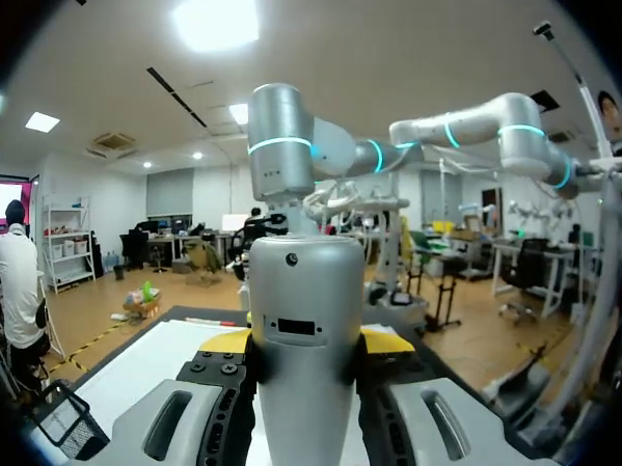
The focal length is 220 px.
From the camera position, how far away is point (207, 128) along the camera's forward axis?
307.0 centimetres

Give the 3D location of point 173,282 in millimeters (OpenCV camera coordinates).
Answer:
(-2420, 870, 3275)

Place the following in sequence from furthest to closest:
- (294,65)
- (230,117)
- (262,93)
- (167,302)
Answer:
(230,117), (167,302), (294,65), (262,93)

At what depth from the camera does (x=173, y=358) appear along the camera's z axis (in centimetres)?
31.5

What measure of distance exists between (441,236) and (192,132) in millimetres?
5188

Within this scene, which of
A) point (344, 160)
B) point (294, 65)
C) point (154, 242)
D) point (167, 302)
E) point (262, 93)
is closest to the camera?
point (262, 93)

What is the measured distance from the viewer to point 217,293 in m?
2.946

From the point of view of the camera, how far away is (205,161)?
14.641ft

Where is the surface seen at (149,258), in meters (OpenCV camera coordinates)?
(-3.841, 0.596, 4.168)

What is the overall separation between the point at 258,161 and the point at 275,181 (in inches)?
1.71

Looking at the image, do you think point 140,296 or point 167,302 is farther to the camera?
point 167,302

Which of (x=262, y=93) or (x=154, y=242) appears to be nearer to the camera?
(x=262, y=93)

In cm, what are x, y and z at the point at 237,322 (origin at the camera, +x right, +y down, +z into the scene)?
(-19.1, 23.0, 51.4)

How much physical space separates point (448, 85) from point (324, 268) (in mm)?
2922

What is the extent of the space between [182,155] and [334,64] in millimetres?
3770

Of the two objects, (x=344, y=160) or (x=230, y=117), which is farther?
(x=230, y=117)

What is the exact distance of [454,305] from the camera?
7.104 feet

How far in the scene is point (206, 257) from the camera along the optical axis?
3.269 metres

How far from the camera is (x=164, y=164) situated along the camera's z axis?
426.1cm

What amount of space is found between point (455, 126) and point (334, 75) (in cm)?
217.0

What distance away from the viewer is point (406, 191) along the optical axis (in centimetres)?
439.8

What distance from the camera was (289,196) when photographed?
303 mm

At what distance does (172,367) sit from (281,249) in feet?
1.310
